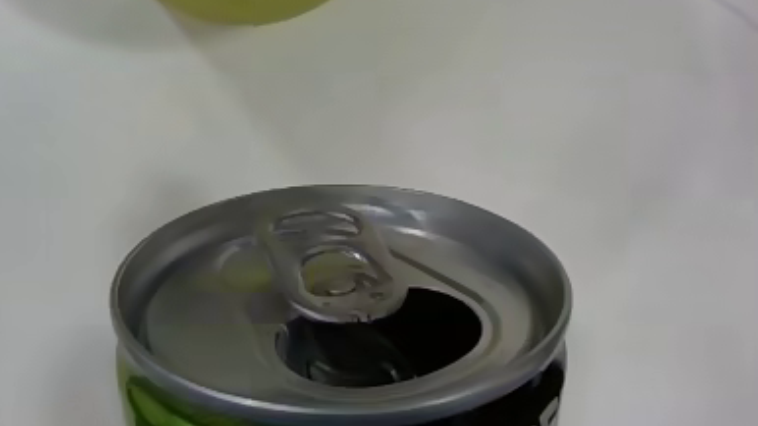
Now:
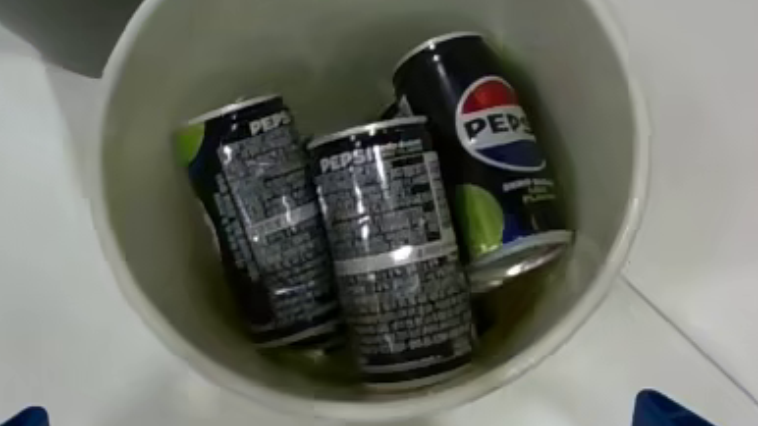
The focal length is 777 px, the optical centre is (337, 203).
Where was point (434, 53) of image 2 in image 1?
out of view
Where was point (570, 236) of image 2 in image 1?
out of view
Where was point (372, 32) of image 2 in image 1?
out of view
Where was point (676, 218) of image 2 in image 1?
out of view
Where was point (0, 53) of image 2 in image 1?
out of view
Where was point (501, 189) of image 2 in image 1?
out of view
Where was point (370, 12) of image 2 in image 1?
out of view
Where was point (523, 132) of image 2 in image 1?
out of view
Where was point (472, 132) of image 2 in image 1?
out of view
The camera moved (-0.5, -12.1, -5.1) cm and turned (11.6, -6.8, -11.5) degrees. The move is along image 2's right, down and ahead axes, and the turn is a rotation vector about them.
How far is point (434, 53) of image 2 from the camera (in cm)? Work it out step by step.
In image 1: out of view, so can't triangulate
Depth by eye: about 34.6 cm
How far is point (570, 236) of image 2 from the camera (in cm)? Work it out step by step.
In image 1: out of view, so can't triangulate
Depth by eye: about 31.8 cm
